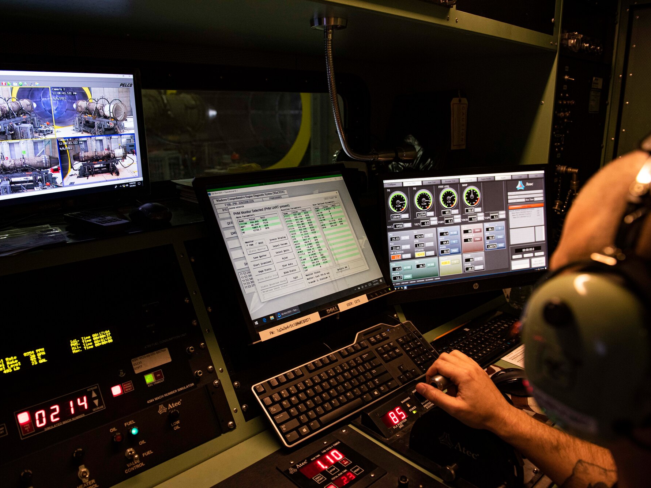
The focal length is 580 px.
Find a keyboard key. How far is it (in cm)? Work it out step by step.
Location: (340, 412)
Opposite edges: (320, 422), (362, 401)
Span in the image = √((362 − 320)² + (422 − 401)²) = 47 px
Real span ≈ 9.8 cm
Depth = focal length × real span ÷ span in the image = 580 × 9.8 ÷ 47 = 120.9 cm
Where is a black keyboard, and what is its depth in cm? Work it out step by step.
Location: (342, 381)
Opposite edges: (267, 417), (421, 343)
Span in the image = √((421 − 267)² + (417 − 343)²) = 171 px
Real span ≈ 37.8 cm
Depth = focal length × real span ÷ span in the image = 580 × 37.8 ÷ 171 = 128.2 cm
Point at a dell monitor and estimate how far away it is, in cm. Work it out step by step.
Location: (290, 246)
Opposite edges: (220, 176), (350, 307)
Span in the image = √((350 − 220)² + (307 − 176)²) = 185 px
Real span ≈ 44.1 cm
Depth = focal length × real span ÷ span in the image = 580 × 44.1 ÷ 185 = 138.3 cm
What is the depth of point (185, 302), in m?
1.261
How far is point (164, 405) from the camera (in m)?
1.143
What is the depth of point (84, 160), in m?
1.261
